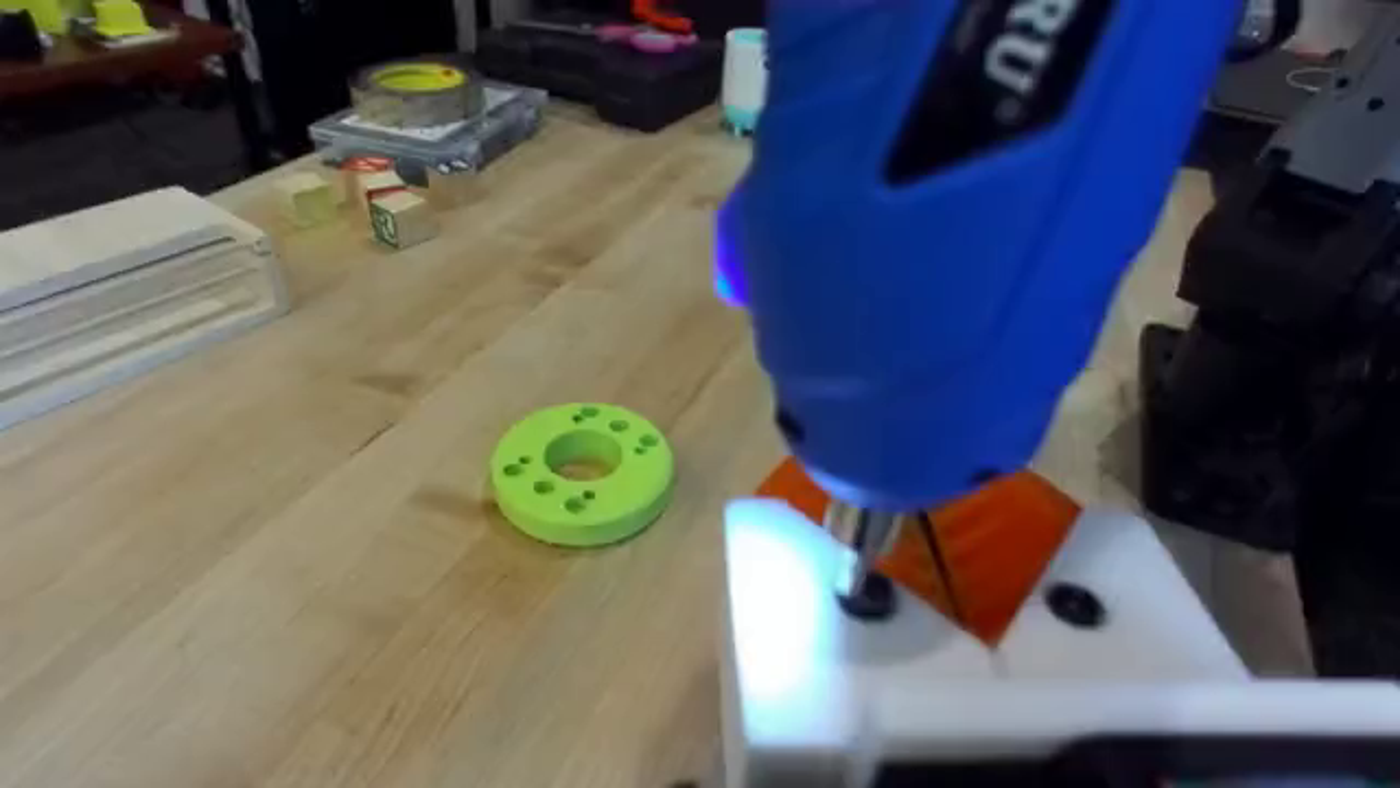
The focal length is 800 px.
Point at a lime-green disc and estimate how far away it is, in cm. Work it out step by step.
Position in the image: (580, 458)
Edges: (491, 474), (672, 474)
Size in the image = 672 - 491 = 181 px
Physical size ~ 8.6 cm
Distance = focal length * physical size / size in the image = 800 * 8.6 / 181 = 38.0 cm
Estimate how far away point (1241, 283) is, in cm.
37.7
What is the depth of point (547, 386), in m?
0.467
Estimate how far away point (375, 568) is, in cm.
35.3
